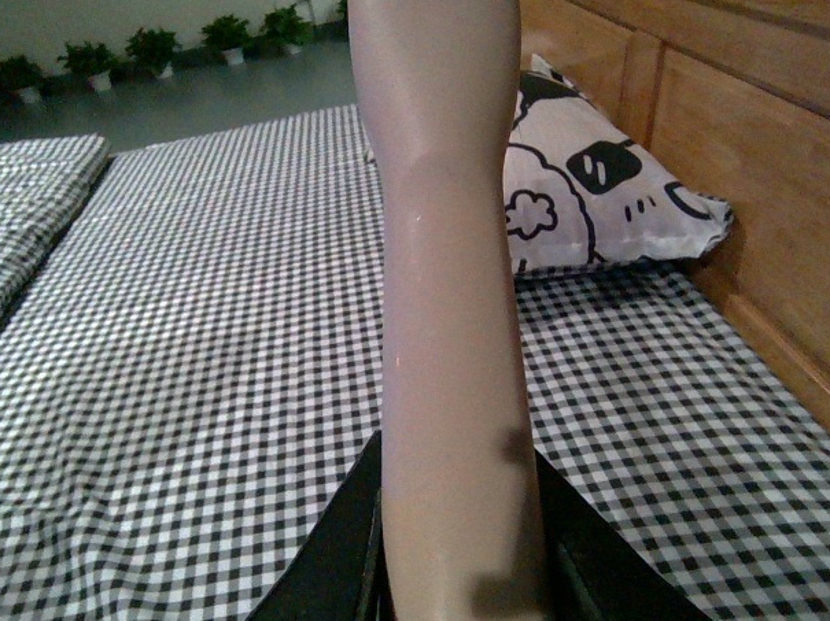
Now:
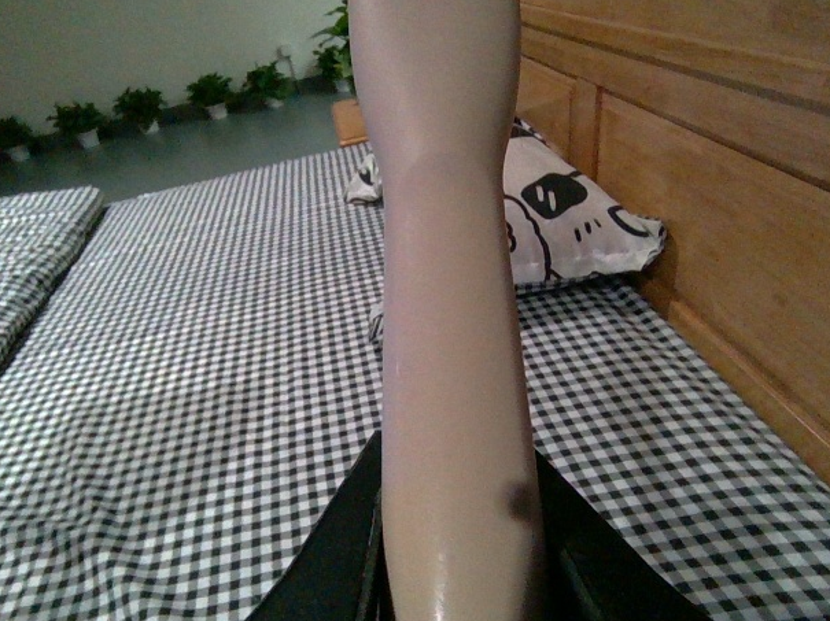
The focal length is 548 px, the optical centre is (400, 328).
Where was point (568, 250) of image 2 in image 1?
[616, 230]
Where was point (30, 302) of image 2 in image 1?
[28, 260]
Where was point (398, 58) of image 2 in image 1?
moved
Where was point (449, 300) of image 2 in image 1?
moved
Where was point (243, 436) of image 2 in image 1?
[247, 423]
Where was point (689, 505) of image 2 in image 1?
[748, 537]
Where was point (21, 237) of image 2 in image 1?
[20, 188]
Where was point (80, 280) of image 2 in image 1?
[81, 237]
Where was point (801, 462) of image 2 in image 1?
out of view
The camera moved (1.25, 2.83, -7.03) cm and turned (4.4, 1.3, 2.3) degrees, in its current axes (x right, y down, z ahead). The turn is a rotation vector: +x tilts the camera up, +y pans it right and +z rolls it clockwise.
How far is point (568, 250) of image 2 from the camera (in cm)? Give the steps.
Same point in image 1: (616, 230)
Lens distortion: small
Without the rotation = (616, 230) rotated by (-4.4, -1.3, -2.3) degrees = (596, 265)
Shift in x = 596 - 568 = 28 px
Pixels from centre = 596 - 400 = 196 px
Depth = (focal length * move right - pixels from centre * move ahead) / shift = (548 * 1.25 - 196 * (-7.03)) / 28 = (685 - (-1377.88)) / 28 = 2062.88 / 28 = 73.7 cm
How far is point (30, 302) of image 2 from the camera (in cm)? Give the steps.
Same point in image 1: (28, 260)
Lens distortion: small
Without the rotation = (28, 260) rotated by (-4.4, -1.3, -2.3) degrees = (10, 317)
Shift in x = 10 - 30 = -20 px
Pixels from centre = 10 - 400 = -390 px
Depth = (focal length * move right - pixels from centre * move ahead) / shift = (548 * 1.25 - (-390) * (-7.03)) / (-20) = (685 - 2741.7) / (-20) = -2056.7 / (-20) = 102.8 cm
